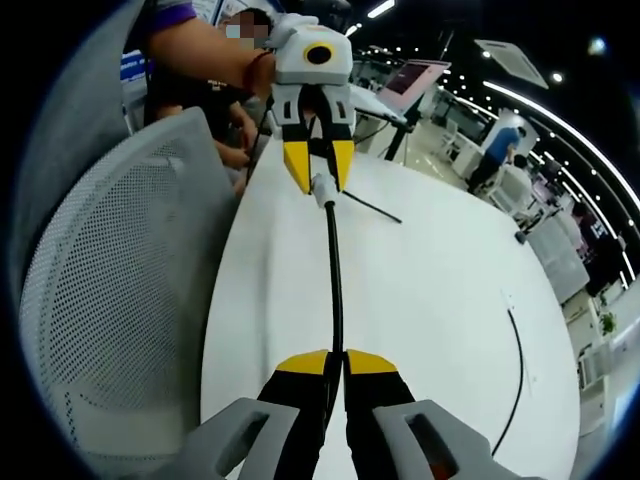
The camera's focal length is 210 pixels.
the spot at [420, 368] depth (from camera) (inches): 9
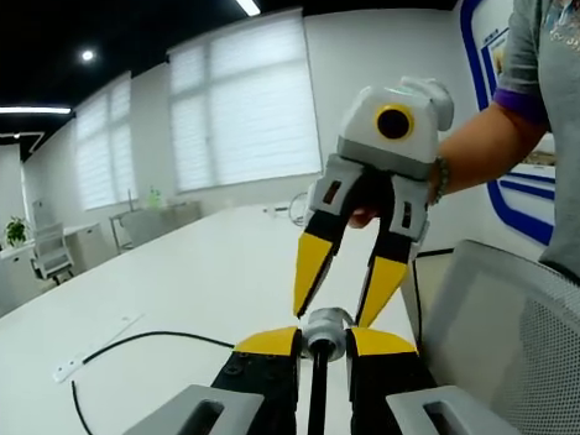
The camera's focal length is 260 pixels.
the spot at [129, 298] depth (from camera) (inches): 25
